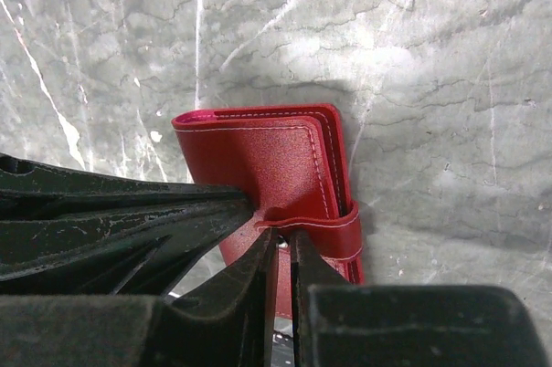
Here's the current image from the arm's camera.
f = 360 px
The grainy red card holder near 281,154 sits 3.4 centimetres from the gripper's fingertips.
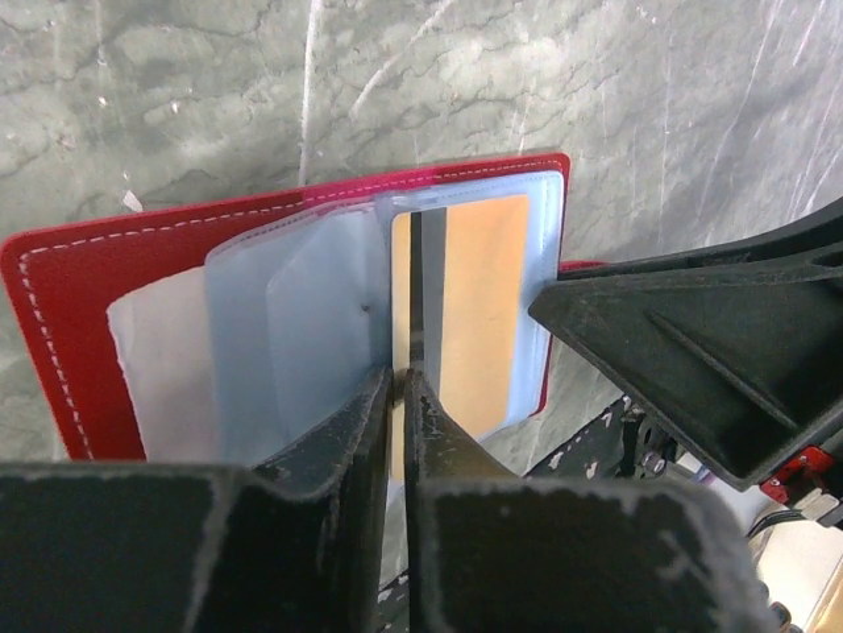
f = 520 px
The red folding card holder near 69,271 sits 9.0 centimetres from the gripper's fingertips.
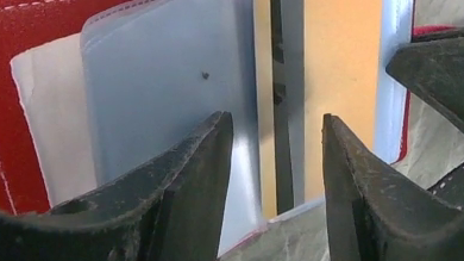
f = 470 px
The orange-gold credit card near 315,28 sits 3.4 centimetres from the gripper's fingertips.
